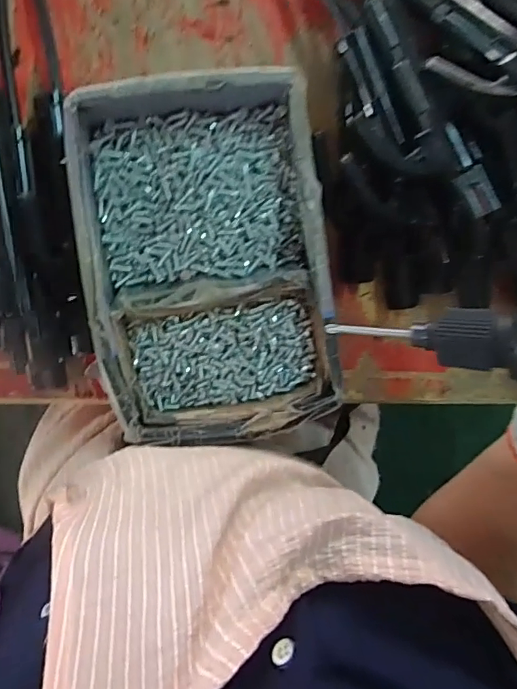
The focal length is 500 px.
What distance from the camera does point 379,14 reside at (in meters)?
0.370

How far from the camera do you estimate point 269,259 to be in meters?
0.405

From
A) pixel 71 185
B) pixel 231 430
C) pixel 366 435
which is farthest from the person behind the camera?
pixel 366 435

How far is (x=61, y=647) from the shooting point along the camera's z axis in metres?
0.206

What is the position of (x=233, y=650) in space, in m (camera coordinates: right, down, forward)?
(-0.010, 0.117, 0.191)

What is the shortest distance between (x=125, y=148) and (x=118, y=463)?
0.235 meters

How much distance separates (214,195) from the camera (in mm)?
394

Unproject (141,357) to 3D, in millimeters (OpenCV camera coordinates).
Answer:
(-91, 10, 388)

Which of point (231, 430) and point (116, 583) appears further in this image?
point (231, 430)

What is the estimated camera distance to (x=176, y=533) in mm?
262

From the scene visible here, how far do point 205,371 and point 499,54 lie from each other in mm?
308

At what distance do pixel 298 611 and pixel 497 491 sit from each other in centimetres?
16.6

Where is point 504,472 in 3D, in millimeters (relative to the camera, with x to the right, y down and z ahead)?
(153, 80, 310)

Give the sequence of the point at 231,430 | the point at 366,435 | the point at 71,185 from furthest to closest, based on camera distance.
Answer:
the point at 366,435
the point at 231,430
the point at 71,185

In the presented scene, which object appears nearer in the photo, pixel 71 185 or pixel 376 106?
pixel 71 185

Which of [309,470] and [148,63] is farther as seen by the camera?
[148,63]

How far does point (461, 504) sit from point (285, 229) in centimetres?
24.5

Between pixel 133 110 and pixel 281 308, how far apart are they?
0.182 metres

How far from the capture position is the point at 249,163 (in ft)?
1.296

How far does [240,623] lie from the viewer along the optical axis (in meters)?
0.200

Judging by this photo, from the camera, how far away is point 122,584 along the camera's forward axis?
0.233 metres

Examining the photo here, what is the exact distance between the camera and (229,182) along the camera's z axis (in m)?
0.392

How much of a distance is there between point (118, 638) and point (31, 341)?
21.4 cm
